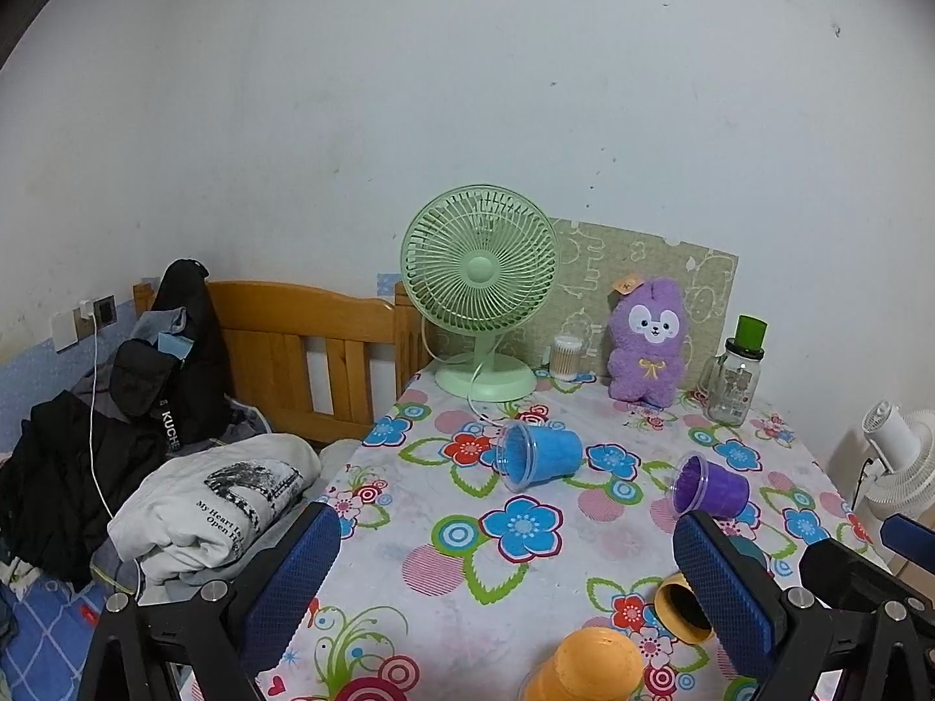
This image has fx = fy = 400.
To get the green desk fan sliding away from the purple cup at (x=702, y=484), which side of it do I hit, left or right, camera view?
Answer: Right.
Which half of the picture (left or right) would you mask so that the purple plush toy disappears?
Answer: Right.
Set down on a tray, which would leave more free space on it, the purple plush toy or the blue cup at (x=531, y=455)?
Answer: The blue cup.
If you ran a tape measure from the lens to each object, which of the blue cup at (x=531, y=455) or the purple plush toy would give the smaller reading?
Answer: The blue cup.
To stretch a string straight from the camera to one object, which needs the longer string, the purple plush toy or the purple cup at (x=702, y=484)?
Answer: The purple plush toy.
Laying a cloth over one half of the frame, left or right, which half leaves the green lid covered?
Answer: Right.
